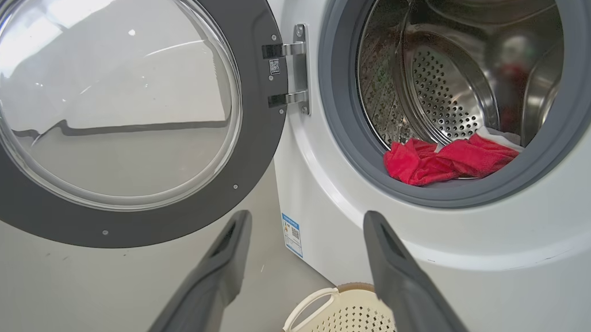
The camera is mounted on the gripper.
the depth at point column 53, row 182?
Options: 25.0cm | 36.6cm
36.6cm
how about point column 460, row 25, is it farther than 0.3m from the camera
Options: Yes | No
Yes
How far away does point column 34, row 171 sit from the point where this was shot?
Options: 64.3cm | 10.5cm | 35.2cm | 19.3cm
35.2cm
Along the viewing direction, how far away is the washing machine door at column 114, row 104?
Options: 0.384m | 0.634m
0.384m
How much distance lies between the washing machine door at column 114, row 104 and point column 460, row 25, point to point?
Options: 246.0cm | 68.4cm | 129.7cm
68.4cm
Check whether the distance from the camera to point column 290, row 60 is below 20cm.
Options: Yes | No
No
